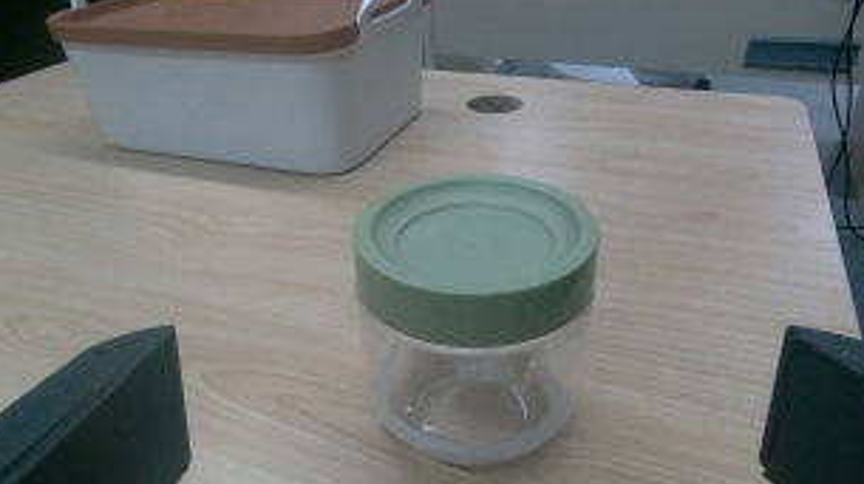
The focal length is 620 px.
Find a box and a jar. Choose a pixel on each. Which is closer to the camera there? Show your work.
Box: at (242, 66), depth ~ 48.4 cm
Jar: at (477, 315), depth ~ 20.9 cm
Depths: 20.9 < 48.4
Closer to the camera: jar
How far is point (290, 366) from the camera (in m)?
0.339
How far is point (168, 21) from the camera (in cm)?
57.9
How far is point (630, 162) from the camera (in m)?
0.548
